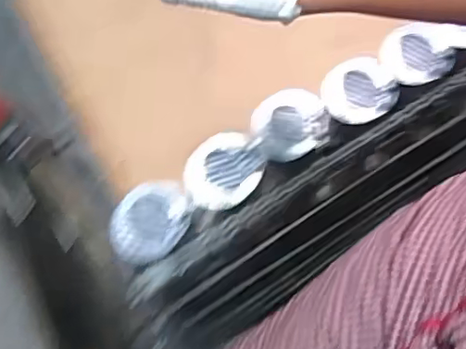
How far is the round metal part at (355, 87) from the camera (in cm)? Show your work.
Opposite edges: (319, 91), (399, 91)
Real size: about 10.6 cm
Apparent size = 399 - 319 = 80 px
Focal length: about 570 px
Depth = focal length * real size / apparent size = 570 * 10.6 / 80 = 75.5 cm
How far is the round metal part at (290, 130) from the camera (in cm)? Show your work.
Opposite edges: (250, 125), (330, 125)
Real size: about 10.4 cm
Apparent size = 330 - 250 = 80 px
Depth = focal length * real size / apparent size = 570 * 10.4 / 80 = 74.1 cm
